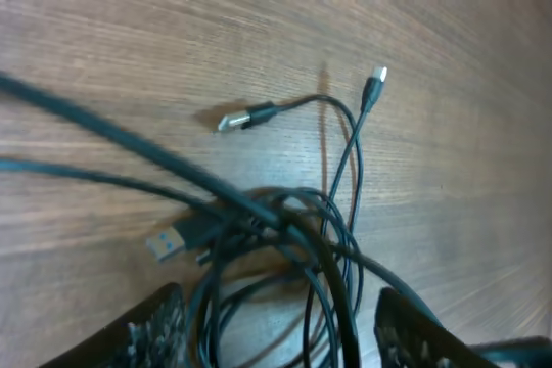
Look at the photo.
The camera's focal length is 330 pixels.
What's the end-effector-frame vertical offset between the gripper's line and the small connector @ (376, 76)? Up: 0.037 metres.
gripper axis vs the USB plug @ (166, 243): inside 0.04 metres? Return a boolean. False
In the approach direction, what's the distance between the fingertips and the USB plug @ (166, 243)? 0.055 metres.
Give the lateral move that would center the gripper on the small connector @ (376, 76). Right: 0.067 metres.
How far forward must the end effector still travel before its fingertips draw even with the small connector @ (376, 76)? 0.181 metres.
